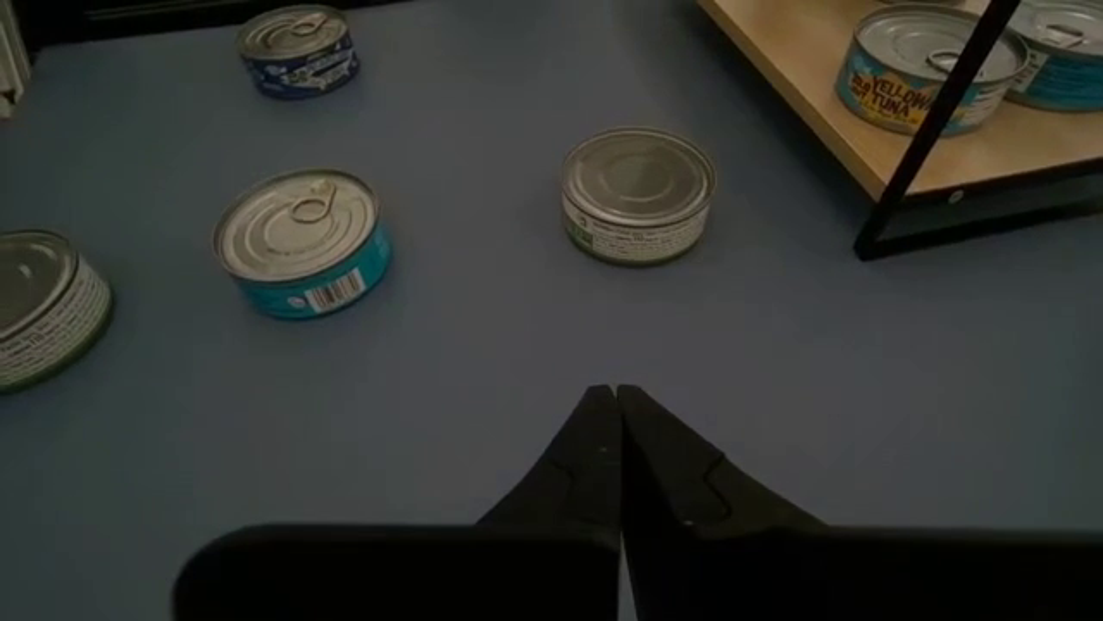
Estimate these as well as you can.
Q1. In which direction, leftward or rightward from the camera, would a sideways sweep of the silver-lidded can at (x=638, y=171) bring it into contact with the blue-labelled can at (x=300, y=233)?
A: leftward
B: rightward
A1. A

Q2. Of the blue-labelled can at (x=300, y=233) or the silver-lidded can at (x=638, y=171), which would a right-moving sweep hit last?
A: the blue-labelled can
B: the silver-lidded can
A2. B

